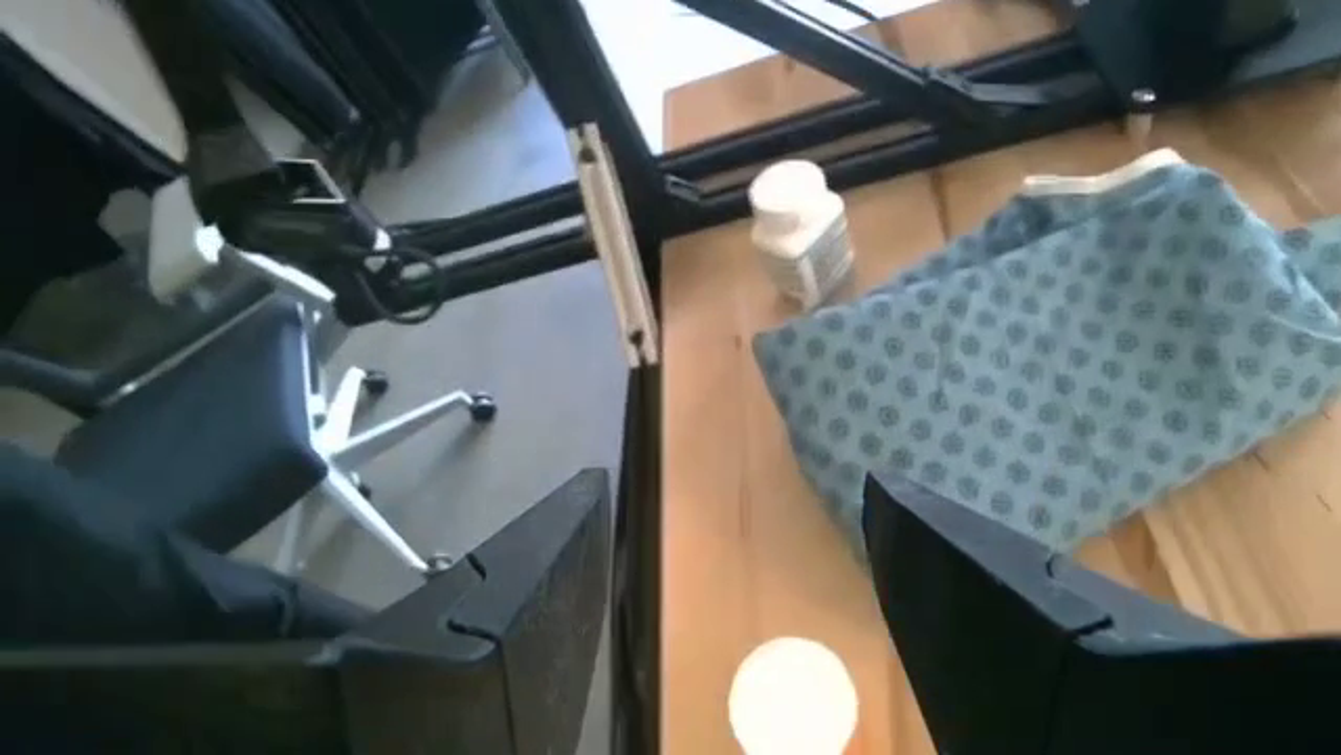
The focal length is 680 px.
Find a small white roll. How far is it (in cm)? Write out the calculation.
Pixel: (790, 693)
Opposite edges: (730, 696), (855, 696)
Apparent span = 855 − 730 = 125 px
True span ≈ 4.5 cm
Depth = focal length × true span / apparent span = 680 × 4.5 / 125 = 24.5 cm
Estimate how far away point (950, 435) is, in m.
0.292
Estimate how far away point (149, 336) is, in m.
1.343
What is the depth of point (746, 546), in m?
0.351
